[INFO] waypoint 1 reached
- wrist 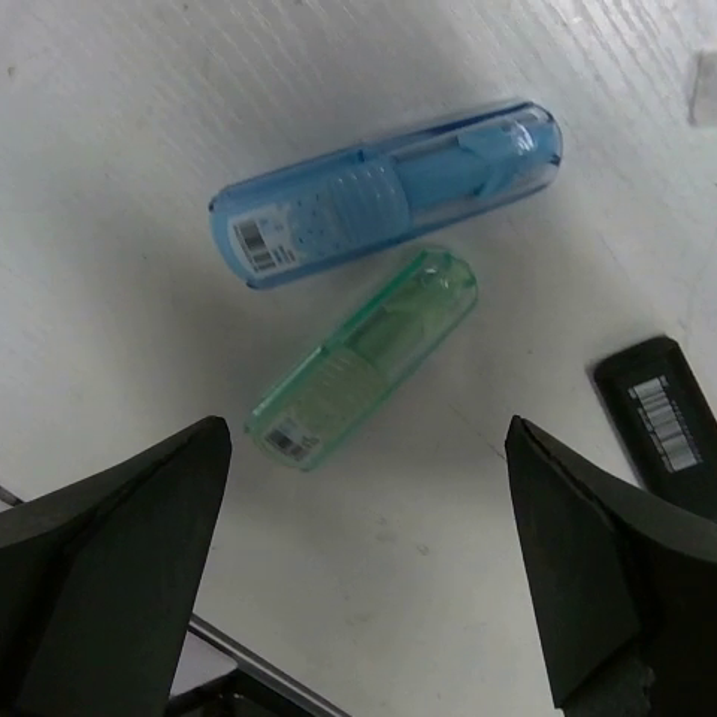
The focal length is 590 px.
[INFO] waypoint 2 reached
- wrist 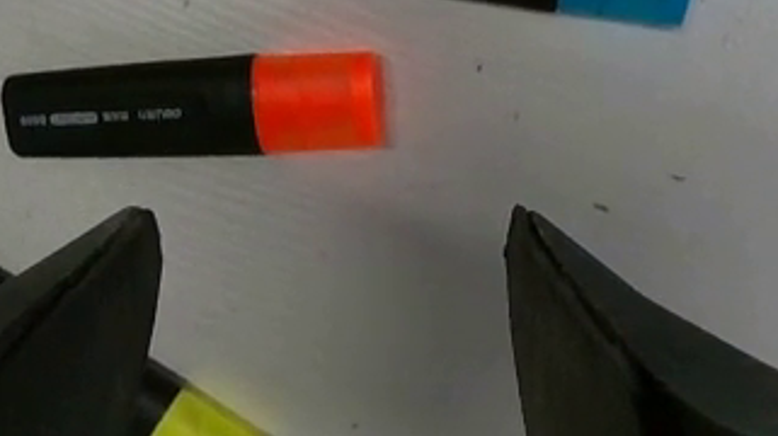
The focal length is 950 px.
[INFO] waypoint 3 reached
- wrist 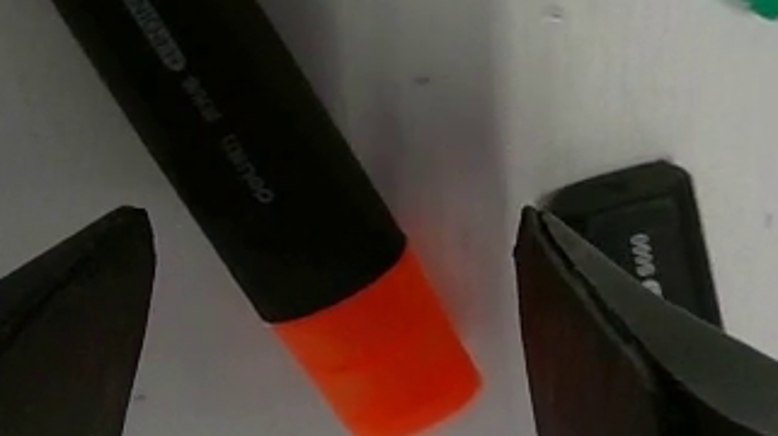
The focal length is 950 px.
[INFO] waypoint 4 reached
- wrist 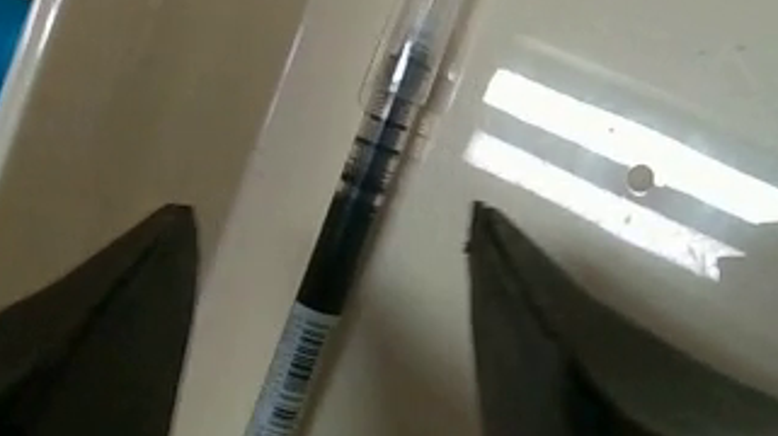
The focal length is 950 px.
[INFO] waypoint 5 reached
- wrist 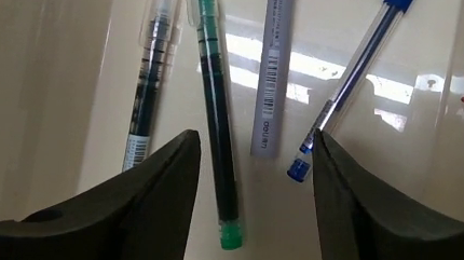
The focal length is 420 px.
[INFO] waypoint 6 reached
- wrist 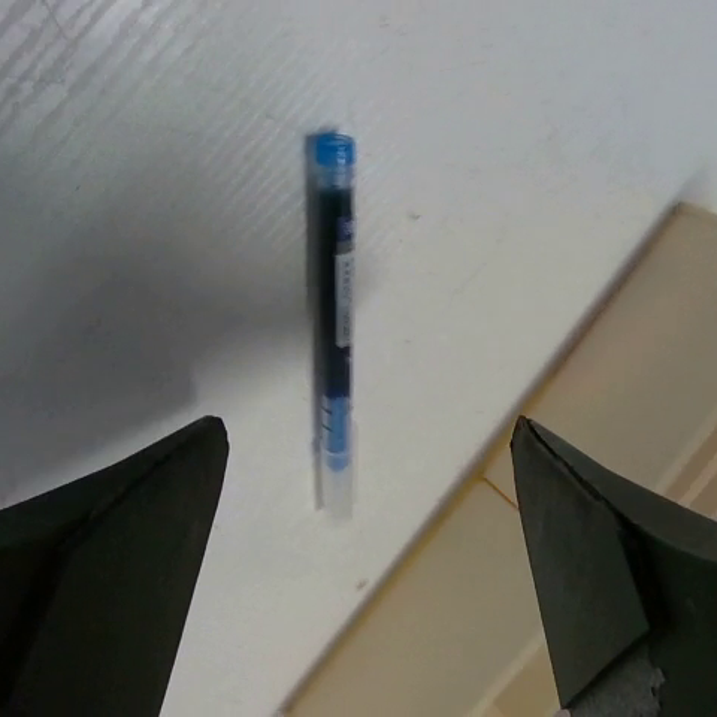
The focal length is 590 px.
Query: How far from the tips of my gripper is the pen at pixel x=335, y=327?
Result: The pen at pixel x=335, y=327 lies roughly 1.4 inches from the fingertips.
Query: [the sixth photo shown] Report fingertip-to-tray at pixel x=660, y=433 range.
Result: Distance from the claw tips to the tray at pixel x=660, y=433 is estimated at 6.4 inches.
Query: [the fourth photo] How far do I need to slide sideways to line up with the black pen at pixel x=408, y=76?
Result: The lateral shift required before the jaws line up with the black pen at pixel x=408, y=76 is 0.5 inches to the right.
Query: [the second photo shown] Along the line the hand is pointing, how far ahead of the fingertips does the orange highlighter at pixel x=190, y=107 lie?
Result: The forward offset of the orange highlighter at pixel x=190, y=107 from the gripper's fingertips along the gripper's pointing direction is 3.2 inches.
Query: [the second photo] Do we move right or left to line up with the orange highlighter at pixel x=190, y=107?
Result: Relative to the gripper, the orange highlighter at pixel x=190, y=107 is on the left.
